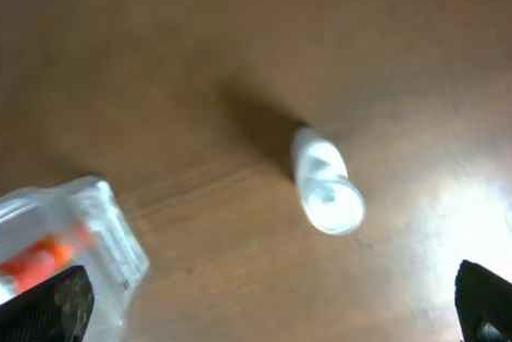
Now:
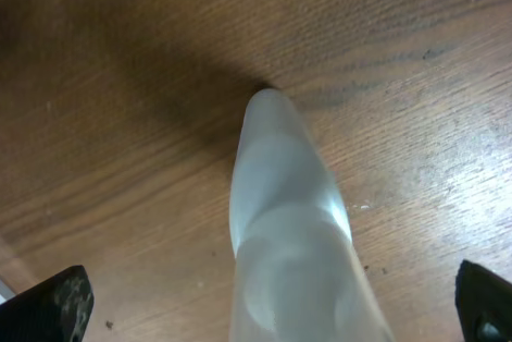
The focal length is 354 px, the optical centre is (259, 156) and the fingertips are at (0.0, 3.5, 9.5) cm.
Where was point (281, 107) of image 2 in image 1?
[315, 137]
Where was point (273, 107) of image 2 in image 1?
[309, 135]
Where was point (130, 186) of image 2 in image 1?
[222, 177]
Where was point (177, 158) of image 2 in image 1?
[254, 162]
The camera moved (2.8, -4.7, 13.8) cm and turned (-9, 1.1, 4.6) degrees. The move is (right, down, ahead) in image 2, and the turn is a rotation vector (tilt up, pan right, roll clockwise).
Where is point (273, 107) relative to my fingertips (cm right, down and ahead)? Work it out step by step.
Match in image 1: (309, 135)
Lens distortion: small
Corrected for the turn = (309, 135) rotated by (9, -1.1, -4.6) degrees = (299, 75)
Shift in y = 75 - 107 = -32 px
Pixels from centre = 75 - 156 = -81 px
Depth = (focal length · move down - pixels from centre · move ahead) / shift = (354 · (-4.7) - (-81) · 13.8) / (-32) = (-1663.8 - (-1117.8)) / (-32) = -546 / (-32) = 17.1 cm
Right of the camera = (x - centre x) · depth / focal length = (273 - 259) · 17.1 / 354 = 0.7 cm
Down from the camera = (y - centre y) · depth / focal length = (107 - 156) · 17.1 / 354 = -2.4 cm
From the fingertips = (right, down, depth) - fingertips = (0.7, -2.4, 17.1) - (0.0, 3.5, 9.5) = (0.7, -5.9, 7.6) cm
Between the fingers? no
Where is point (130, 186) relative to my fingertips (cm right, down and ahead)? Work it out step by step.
Match in image 1: (222, 177)
Lens distortion: small
Corrected for the turn = (222, 177) rotated by (9, -1.1, -4.6) degrees = (215, 124)
Shift in x = 215 - 130 = 85 px
Pixels from centre = 215 - 259 = -44 px
Depth = (focal length · move right - pixels from centre · move ahead) / shift = (354 · 2.8 - (-44) · 13.8) / 85 = (991.2 - (-607.2)) / 85 = 1598.4 / 85 = 18.8 cm
Right of the camera = (x - centre x) · depth / focal length = (130 - 259) · 18.8 / 354 = -6.9 cm
Down from the camera = (y - centre y) · depth / focal length = (186 - 156) · 18.8 / 354 = 1.6 cm
From the fingertips = (right, down, depth) - fingertips = (-6.9, 1.6, 18.8) - (0.0, 3.5, 9.5) = (-6.9, -1.9, 9.3) cm
Between the fingers? no
